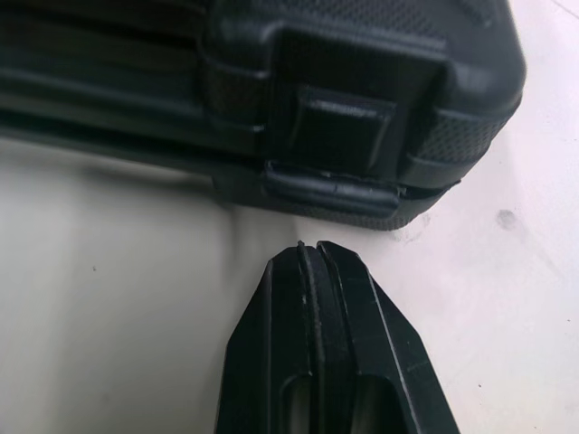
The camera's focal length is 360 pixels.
From the lens, the latch at 339,136 is about 7 cm away.
From the lens, point 177,334 is about 8 cm away.
From the lens, point 412,238 is about 11 cm away.
From the lens, point 111,226 is about 9 cm away.
From the lens, point 365,267 is about 7 cm away.
From the lens, point 376,80 is about 6 cm away.
